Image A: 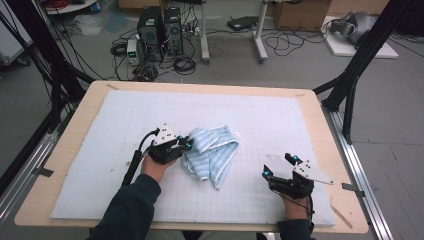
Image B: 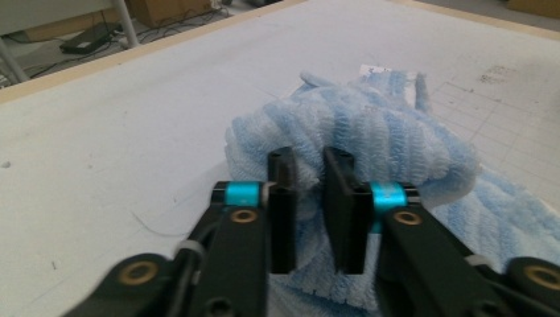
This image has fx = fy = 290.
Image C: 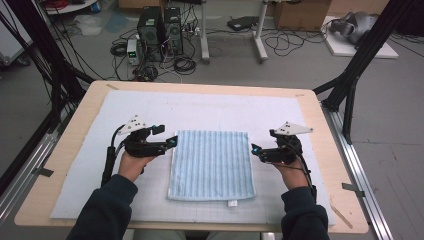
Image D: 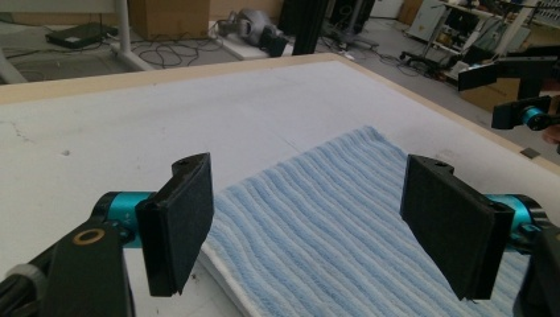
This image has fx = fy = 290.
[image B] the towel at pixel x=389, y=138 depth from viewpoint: 4.3 inches
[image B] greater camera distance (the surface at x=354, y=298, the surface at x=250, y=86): the surface at x=250, y=86
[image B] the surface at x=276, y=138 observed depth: 4.7 inches
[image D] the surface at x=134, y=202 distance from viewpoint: 3.0 inches
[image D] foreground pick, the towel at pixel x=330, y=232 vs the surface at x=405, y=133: the towel at pixel x=330, y=232
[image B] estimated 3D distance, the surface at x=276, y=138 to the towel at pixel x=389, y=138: 1.7 inches
